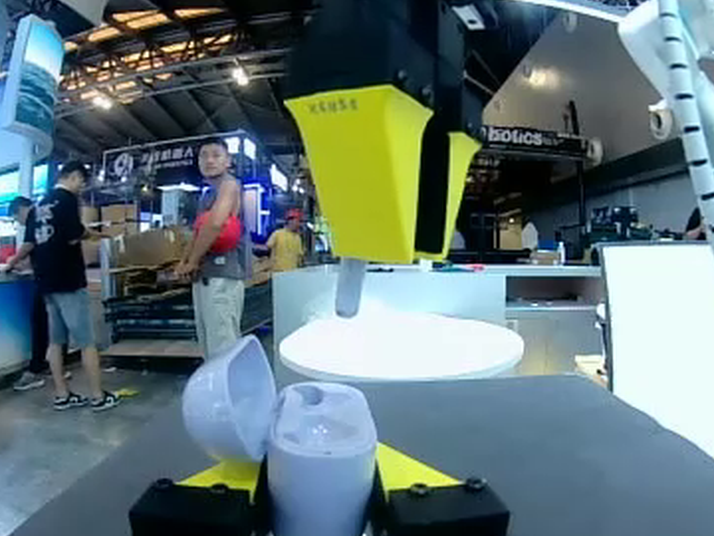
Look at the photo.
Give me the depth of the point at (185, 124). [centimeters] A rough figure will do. 569 centimeters from the camera.
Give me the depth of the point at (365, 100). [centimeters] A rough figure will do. 7 centimeters from the camera.
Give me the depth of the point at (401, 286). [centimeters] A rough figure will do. 147 centimeters from the camera.
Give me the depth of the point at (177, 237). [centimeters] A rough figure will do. 310 centimeters from the camera.
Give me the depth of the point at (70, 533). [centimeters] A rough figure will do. 22 centimeters from the camera.
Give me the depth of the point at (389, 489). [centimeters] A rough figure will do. 8 centimeters from the camera.
